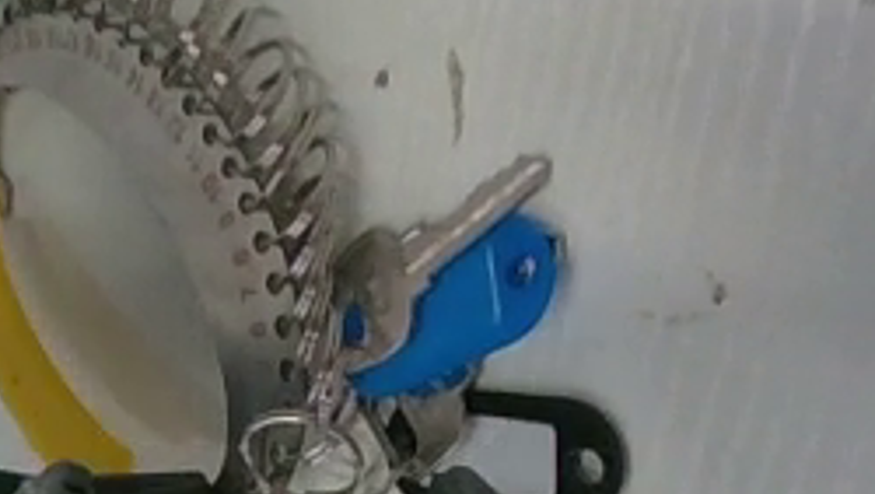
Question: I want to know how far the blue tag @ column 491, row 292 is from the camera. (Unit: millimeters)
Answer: 227 mm

